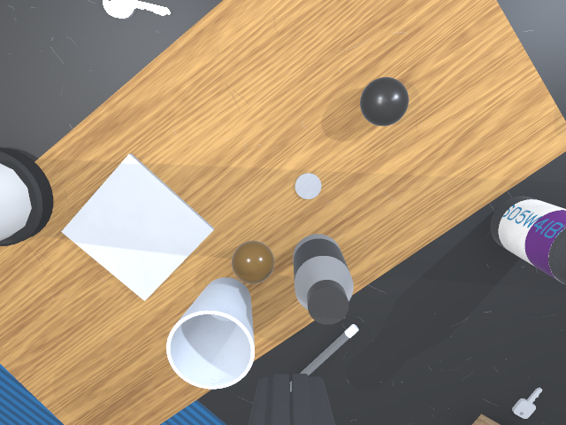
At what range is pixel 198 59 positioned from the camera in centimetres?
34.2

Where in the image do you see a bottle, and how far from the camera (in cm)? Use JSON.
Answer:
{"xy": [322, 279], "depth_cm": 29.7}

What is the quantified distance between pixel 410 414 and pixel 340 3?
0.42 m

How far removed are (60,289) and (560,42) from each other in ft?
1.69

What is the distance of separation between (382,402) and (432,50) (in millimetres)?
355

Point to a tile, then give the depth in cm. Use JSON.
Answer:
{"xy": [137, 227], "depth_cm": 37.4}

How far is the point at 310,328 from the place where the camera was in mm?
404

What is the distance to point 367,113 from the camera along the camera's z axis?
325 millimetres

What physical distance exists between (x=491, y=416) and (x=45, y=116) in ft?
1.78

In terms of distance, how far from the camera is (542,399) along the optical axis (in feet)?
1.39

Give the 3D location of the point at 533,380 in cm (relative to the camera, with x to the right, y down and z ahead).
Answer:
(26.6, 17.8, 41.7)

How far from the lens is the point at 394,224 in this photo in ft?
1.24

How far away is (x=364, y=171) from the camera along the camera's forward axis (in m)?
0.36

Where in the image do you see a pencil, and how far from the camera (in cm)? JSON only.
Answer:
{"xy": [329, 351], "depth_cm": 40.1}

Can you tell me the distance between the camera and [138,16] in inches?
13.18

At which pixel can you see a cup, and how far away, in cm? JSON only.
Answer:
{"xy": [214, 337], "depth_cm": 37.2}

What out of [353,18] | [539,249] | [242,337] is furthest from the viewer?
[242,337]

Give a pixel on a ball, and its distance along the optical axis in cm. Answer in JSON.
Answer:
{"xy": [253, 262], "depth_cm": 34.6}

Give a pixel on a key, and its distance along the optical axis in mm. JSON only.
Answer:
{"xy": [130, 7], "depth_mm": 330}

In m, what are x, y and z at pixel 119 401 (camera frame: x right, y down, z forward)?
(-0.177, 0.205, 0.426)

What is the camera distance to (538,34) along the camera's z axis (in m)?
0.34

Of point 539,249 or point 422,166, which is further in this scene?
point 422,166

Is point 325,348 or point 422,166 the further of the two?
point 325,348
